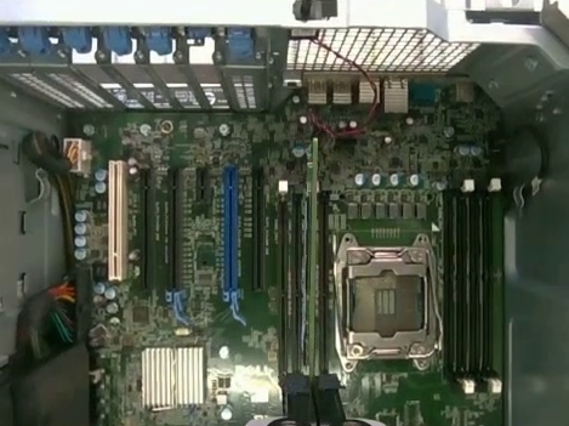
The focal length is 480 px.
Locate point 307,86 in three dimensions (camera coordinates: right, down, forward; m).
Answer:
(0.017, -0.093, 0.352)

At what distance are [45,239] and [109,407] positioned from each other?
0.133m

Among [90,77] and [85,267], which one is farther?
[85,267]

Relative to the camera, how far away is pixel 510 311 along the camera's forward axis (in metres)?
0.358

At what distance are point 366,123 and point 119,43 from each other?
19.1 centimetres

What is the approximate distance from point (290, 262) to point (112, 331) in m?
0.142

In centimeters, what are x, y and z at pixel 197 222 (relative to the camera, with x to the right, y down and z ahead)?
(-6.5, 0.7, 35.8)

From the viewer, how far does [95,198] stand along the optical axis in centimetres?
35.4

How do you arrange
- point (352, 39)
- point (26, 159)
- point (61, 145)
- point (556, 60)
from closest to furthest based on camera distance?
point (556, 60)
point (352, 39)
point (26, 159)
point (61, 145)

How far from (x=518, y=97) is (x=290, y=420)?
0.265 metres

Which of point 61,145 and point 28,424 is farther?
point 61,145

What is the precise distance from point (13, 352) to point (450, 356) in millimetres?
297

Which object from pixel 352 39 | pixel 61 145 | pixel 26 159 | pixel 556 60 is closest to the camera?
pixel 556 60

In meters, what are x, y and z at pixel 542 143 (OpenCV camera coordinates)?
(0.168, -0.045, 0.308)

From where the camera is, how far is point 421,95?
0.357 meters

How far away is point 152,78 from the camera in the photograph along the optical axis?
276 mm

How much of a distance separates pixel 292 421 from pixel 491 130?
1.063 feet

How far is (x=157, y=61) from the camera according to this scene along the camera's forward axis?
0.250 metres

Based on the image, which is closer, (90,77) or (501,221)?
(90,77)

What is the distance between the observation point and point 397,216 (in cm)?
35.9

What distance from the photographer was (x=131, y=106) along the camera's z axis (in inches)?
13.51

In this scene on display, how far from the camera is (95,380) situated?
0.349m

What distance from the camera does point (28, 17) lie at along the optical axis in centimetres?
20.6
